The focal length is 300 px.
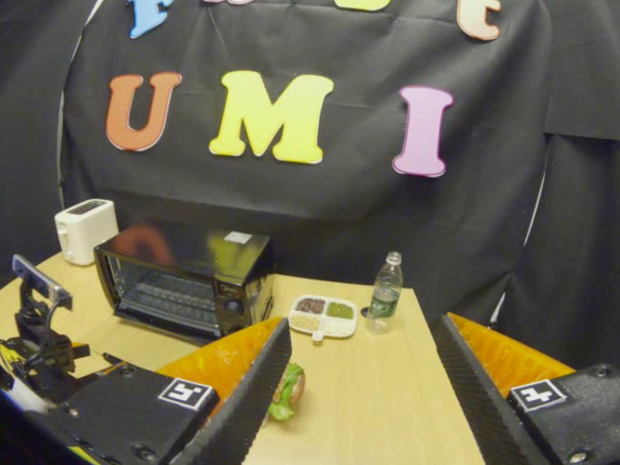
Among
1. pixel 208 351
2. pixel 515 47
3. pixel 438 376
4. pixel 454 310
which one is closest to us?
pixel 208 351

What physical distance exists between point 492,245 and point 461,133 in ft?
1.377

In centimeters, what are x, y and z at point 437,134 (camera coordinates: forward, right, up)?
(74.7, 35.8, 31.3)

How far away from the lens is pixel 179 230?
654 mm

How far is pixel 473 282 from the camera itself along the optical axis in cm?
88.5

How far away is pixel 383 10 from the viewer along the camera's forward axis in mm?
645

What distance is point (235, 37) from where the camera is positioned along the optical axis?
0.713m

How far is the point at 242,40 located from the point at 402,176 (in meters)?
0.690

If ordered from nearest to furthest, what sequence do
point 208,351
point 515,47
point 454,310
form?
1. point 208,351
2. point 515,47
3. point 454,310

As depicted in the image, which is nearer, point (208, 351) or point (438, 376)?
point (208, 351)

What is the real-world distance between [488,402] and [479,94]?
906 mm

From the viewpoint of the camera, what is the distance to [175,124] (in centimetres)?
81.6

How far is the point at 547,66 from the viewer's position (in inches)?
23.14

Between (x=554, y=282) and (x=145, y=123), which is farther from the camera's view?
(x=145, y=123)

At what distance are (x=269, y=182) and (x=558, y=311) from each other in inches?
37.68

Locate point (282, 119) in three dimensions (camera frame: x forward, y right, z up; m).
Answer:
(0.801, -0.089, 0.362)

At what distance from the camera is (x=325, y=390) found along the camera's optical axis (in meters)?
0.465

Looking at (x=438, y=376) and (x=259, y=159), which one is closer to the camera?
(x=438, y=376)

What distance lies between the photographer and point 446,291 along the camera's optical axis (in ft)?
2.977

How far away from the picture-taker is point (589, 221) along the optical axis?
518 millimetres

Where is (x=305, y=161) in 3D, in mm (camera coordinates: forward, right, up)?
(836, -17, 229)

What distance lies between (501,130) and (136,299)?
1111 mm

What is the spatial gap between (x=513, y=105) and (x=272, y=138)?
2.492 feet
